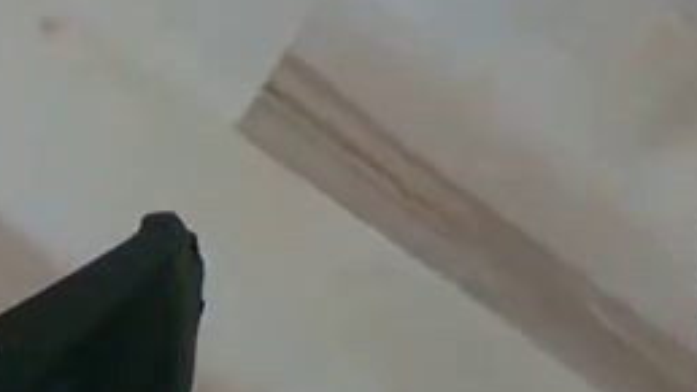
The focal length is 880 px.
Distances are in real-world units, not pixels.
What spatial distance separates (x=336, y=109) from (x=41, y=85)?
0.070 m

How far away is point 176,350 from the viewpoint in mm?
98

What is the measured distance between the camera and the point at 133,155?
0.206 meters

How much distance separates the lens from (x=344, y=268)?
0.664 ft

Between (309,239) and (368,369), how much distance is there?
0.032 metres

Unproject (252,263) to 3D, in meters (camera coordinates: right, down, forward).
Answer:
(-0.022, 0.015, 0.206)

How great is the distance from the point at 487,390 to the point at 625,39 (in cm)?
8.3

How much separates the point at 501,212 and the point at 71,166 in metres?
0.100

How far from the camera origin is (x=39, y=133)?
0.209 meters

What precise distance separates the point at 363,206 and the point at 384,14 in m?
0.043

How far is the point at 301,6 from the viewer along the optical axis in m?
0.194

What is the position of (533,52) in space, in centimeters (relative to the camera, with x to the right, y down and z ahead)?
(4.0, -3.1, 18.7)

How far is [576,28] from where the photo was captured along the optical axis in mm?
185

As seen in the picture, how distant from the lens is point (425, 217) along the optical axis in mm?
197

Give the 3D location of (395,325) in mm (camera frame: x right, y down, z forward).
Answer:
(11, 29, 203)

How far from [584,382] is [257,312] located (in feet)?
0.246

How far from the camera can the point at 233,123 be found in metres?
0.201

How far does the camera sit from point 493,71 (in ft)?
0.621
